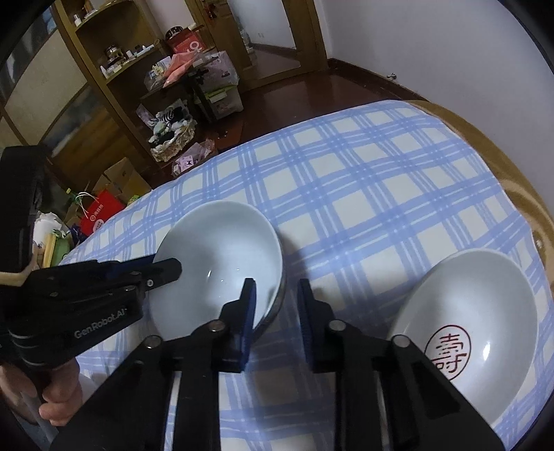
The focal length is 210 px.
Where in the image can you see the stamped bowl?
[464, 333]

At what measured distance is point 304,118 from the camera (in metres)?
1.094

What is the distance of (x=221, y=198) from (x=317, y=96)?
4.507 feet

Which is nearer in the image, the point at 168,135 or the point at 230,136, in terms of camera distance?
the point at 168,135

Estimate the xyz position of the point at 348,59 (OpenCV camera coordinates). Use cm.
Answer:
(57.5, -135.6, 123.2)

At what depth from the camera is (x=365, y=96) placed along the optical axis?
1126 mm

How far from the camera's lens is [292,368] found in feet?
0.408

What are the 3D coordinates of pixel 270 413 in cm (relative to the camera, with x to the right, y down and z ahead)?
(-0.4, 12.5, 10.6)

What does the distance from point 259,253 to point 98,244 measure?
31.9 cm

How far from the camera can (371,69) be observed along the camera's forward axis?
1072 mm

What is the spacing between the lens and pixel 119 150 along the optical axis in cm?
96.9

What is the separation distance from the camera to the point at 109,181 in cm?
98.8

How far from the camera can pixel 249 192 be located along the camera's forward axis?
0.709 feet

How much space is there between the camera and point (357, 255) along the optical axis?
0.497 ft

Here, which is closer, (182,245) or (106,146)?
(182,245)

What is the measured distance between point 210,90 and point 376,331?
4.626 ft

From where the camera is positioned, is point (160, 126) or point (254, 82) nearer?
point (160, 126)

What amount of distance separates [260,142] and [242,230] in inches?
5.78
